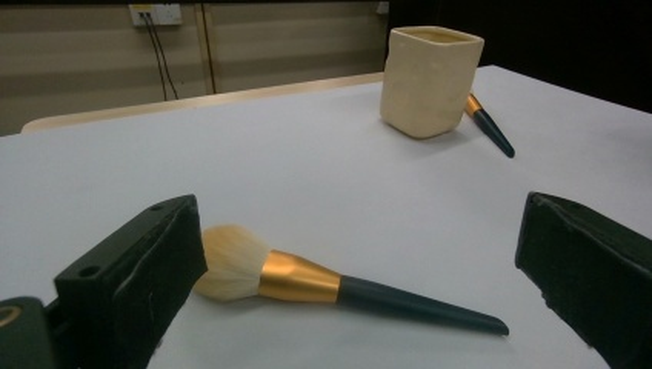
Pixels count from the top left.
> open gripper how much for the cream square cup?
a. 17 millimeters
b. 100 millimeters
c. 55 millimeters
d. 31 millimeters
b
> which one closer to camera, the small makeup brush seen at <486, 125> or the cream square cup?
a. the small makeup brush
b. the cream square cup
b
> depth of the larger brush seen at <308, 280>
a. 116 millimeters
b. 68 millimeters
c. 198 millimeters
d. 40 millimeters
c
